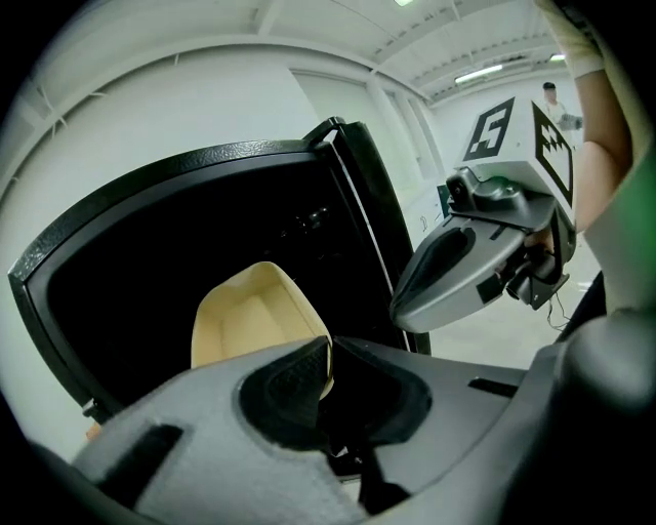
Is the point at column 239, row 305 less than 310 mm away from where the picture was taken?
Yes
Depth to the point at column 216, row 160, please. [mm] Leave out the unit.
89
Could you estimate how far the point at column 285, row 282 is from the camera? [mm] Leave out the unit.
145
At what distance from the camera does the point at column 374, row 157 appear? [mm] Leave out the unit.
187
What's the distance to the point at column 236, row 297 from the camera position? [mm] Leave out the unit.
166
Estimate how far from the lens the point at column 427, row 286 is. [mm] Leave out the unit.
94
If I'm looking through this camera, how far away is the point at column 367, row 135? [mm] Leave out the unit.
178
